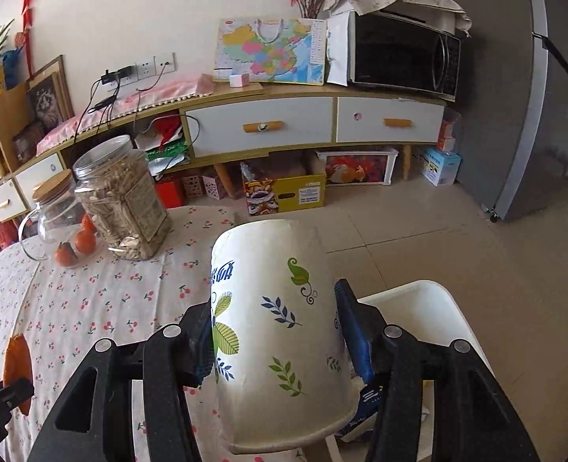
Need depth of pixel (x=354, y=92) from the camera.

69 cm

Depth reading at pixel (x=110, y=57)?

63 cm

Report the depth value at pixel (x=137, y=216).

26 cm

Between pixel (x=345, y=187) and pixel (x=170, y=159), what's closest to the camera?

pixel (x=170, y=159)

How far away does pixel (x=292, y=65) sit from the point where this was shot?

74 cm

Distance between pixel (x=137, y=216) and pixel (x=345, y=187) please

84 cm

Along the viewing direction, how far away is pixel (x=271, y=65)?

75 cm

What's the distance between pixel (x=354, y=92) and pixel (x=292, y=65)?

26 cm

